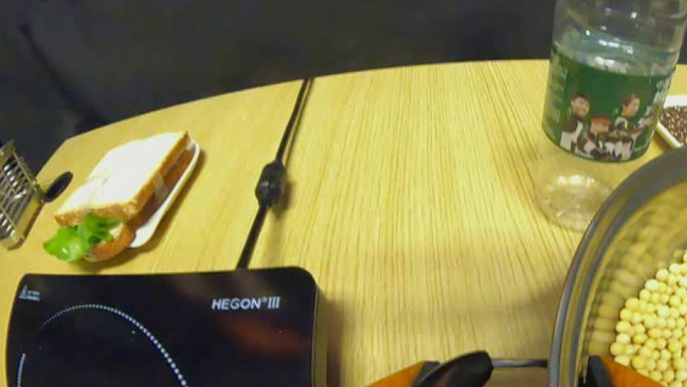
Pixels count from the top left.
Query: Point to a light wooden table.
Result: (x=419, y=173)
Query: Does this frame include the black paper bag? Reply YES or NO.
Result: NO.
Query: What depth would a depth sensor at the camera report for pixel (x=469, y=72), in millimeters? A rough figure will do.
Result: 406 mm.
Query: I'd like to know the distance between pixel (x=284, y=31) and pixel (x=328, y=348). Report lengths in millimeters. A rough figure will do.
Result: 405 mm.
